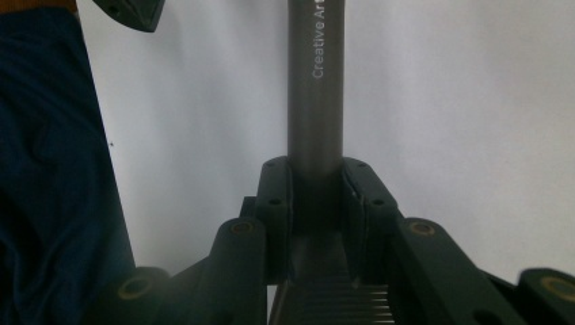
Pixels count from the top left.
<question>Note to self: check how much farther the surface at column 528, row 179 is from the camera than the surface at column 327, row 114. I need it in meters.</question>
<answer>0.044 metres</answer>
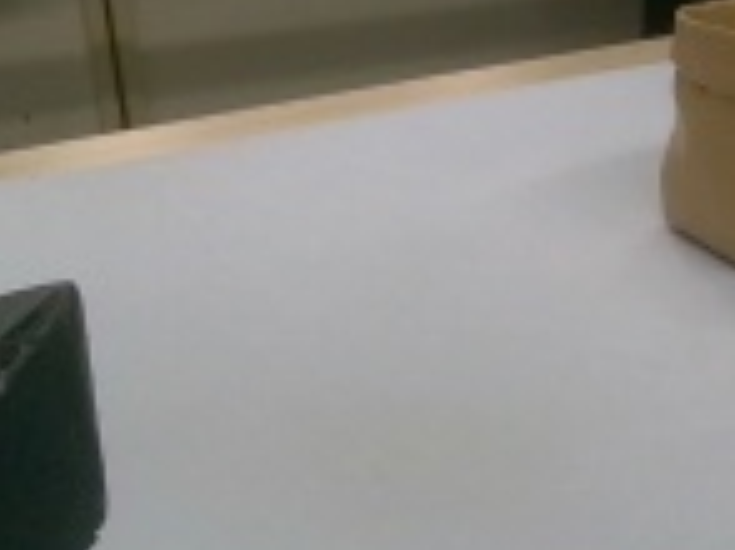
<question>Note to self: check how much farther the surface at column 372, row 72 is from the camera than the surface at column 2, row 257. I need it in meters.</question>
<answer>1.278 metres</answer>
